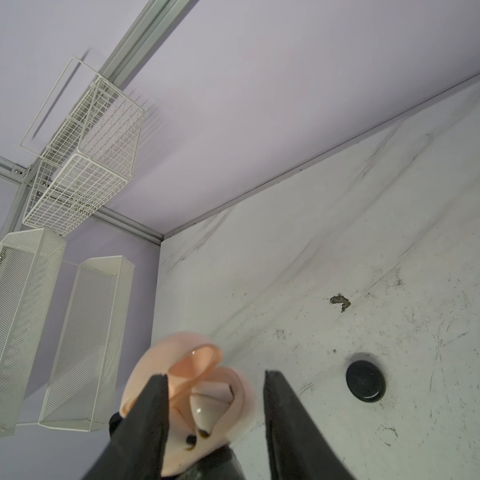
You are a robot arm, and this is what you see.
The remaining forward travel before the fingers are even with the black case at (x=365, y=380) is 0.180 m.
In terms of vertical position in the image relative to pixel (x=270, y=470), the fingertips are further up.
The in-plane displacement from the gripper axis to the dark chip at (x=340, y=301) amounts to 0.214 m right and 0.210 m down.
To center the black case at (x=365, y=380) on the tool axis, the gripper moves 0.212 m right and 0.250 m down.
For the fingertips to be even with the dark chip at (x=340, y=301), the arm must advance 0.286 m.
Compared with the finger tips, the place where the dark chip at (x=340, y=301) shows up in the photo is higher.
